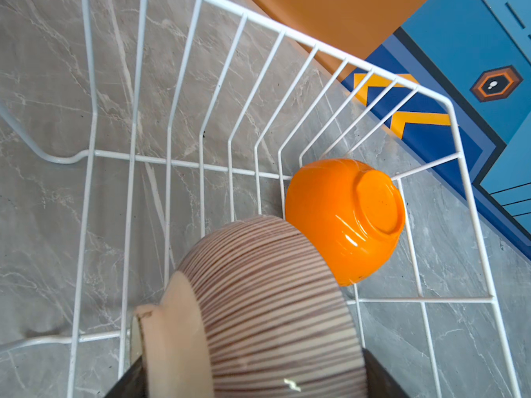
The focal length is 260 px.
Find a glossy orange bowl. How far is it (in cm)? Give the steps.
Pixel: (345, 205)
Edge pixels: (309, 164), (387, 259)
Size in the image = sqrt((387 - 309)**2 + (259 - 164)**2) = 123 px
Real size ~ 10.2 cm
Depth = focal length * real size / size in the image = 260 * 10.2 / 123 = 21.6 cm
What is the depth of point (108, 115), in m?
0.214
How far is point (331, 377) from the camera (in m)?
0.072
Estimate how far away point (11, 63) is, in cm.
19.1
